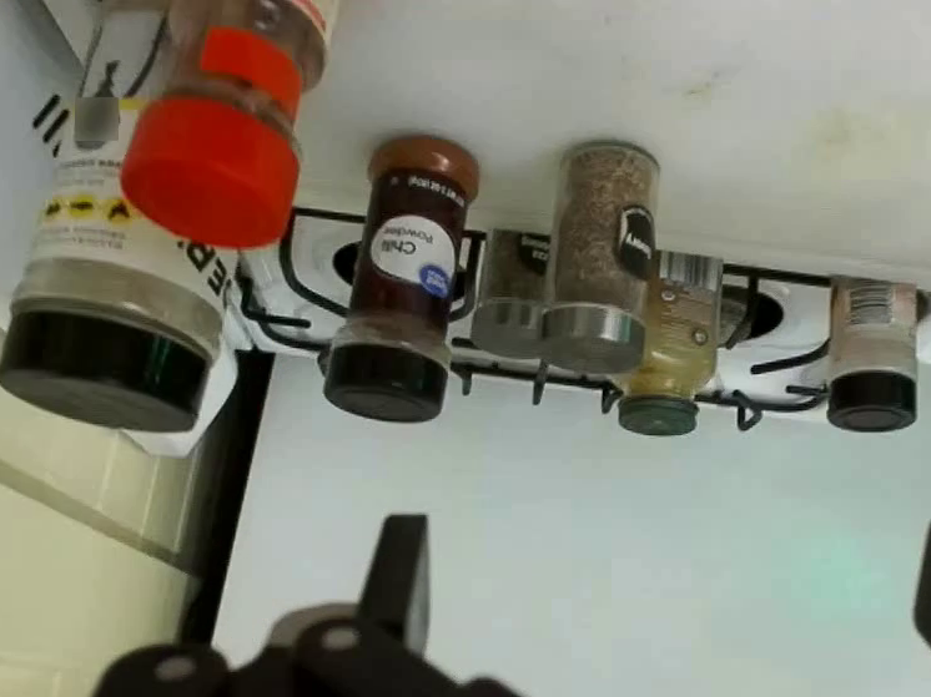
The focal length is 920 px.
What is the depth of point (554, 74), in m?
0.337
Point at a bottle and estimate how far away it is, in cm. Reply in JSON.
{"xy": [398, 287], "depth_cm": 36.5}
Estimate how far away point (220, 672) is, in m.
0.108
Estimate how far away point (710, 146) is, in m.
0.367
